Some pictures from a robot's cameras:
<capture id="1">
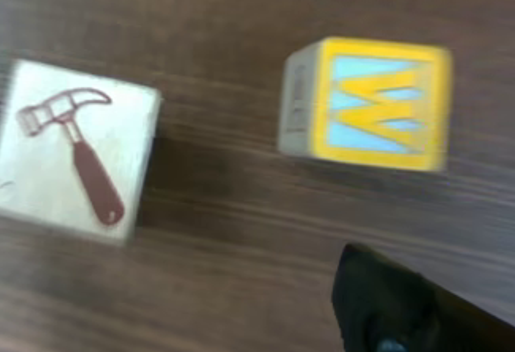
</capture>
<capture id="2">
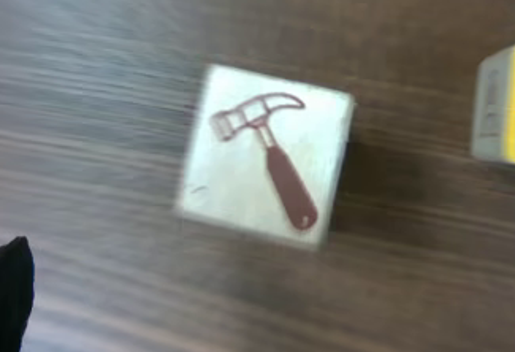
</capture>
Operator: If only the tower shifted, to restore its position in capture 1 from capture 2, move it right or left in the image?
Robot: left
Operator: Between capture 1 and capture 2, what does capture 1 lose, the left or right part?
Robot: left
